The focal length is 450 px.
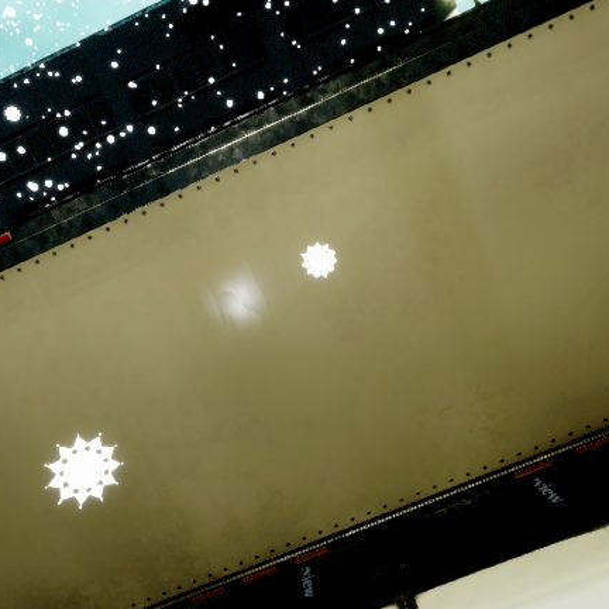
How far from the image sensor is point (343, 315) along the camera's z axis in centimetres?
285

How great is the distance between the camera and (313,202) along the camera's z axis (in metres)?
2.73

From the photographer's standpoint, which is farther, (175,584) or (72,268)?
(175,584)

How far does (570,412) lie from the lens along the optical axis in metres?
3.06

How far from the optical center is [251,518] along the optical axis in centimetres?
301

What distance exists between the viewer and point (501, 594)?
10.9ft

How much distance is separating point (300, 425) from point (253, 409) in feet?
1.09

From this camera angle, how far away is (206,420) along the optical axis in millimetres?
2880

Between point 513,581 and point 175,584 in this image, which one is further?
point 513,581

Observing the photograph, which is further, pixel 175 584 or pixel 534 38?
pixel 175 584

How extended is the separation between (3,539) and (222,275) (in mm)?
2379

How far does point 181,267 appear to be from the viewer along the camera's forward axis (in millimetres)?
2722

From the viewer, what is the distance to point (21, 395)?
2.76 meters

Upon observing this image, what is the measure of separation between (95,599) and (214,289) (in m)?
2.39

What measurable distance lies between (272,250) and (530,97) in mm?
1712

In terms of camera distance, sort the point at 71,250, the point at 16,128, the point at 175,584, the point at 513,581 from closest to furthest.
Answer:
the point at 71,250, the point at 175,584, the point at 513,581, the point at 16,128

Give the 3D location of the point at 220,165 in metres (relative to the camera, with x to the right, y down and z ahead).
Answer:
(-0.49, -0.80, 2.64)

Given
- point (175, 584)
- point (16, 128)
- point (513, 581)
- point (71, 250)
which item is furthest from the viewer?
point (16, 128)

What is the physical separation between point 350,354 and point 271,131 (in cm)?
142

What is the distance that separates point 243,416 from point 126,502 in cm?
101

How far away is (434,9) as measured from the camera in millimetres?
22507

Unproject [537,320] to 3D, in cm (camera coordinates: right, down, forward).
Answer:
(146, 11, 295)

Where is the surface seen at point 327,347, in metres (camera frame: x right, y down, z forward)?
(0.14, 0.28, 2.87)
